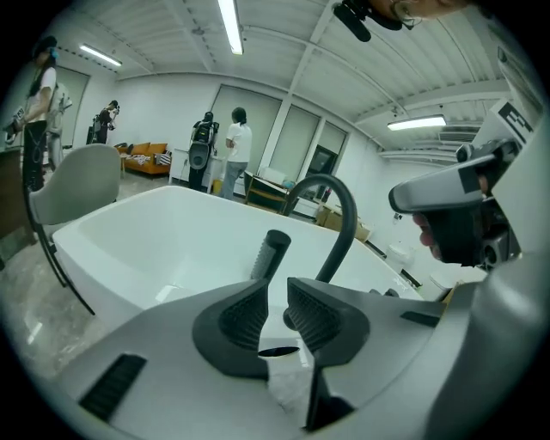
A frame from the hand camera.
For this image, determine the depth of pixel (374, 129).
Answer:
~2408 millimetres.
distance camera pixel (366, 188)
Answer:
~3360 millimetres.
What's the distance to pixel (247, 183) from the camera position?
Answer:
~2336 millimetres.
